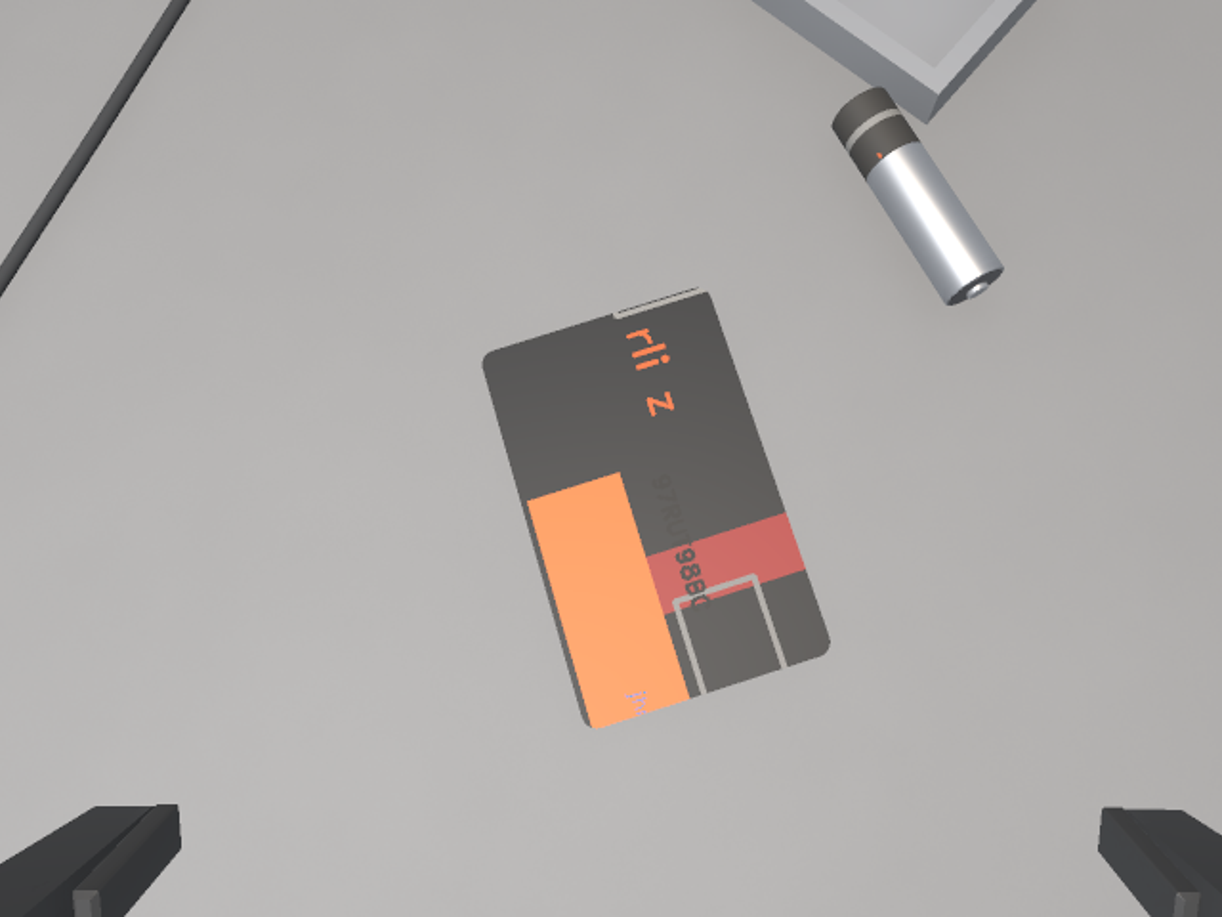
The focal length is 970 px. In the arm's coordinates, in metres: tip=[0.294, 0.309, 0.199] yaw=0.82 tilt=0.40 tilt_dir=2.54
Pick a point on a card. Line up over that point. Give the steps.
Card: pixel (652, 509)
Spot straight below the gripper: (676, 748)
Error right in the picture ≈ -0.005 m
Error up in the picture ≈ 0.050 m
Picture right, in the arm's axes = (cos(yaw), sin(yaw)) = (cos(0.82), sin(0.82)) = (0.682, 0.731)
Picture up, in the arm's axes = (-sin(yaw), cos(yaw)) = (-0.731, 0.682)
Move = error right * picture right + error up * picture up = -0.005 * (0.682, 0.731) + 0.050 * (-0.731, 0.682) = (-0.040, 0.030) m
Target = tip + move = (0.294, 0.309) + (-0.040, 0.030) = (0.254, 0.339) m
Distance to move = sqrt((-0.040)^2 + 0.030^2) = 0.050 m
Already lined up (within 0.02 m)? 0.050 >= 0.02, so no
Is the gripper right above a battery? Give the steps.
Battery: pixel (917, 197)
Spot straight below the gripper: (676, 748)
Error right in the picture ≈ 0.051 m
Error up in the picture ≈ 0.116 m
Picture right, in the arm's axes = (cos(yaw), sin(yaw)) = (cos(0.82), sin(0.82)) = (0.682, 0.731)
Picture up, in the arm's axes = (-sin(yaw), cos(yaw)) = (-0.731, 0.682)
Move = error right * picture right + error up * picture up = 0.051 * (0.682, 0.731) + 0.116 * (-0.731, 0.682) = (-0.050, 0.116) m
Target = tip + move = (0.294, 0.309) + (-0.050, 0.116) = (0.244, 0.425) m
Distance to move = sqrt((-0.050)^2 + 0.116^2) = 0.126 m
Lined up (within 0.02 m)? 0.126 >= 0.02, so no
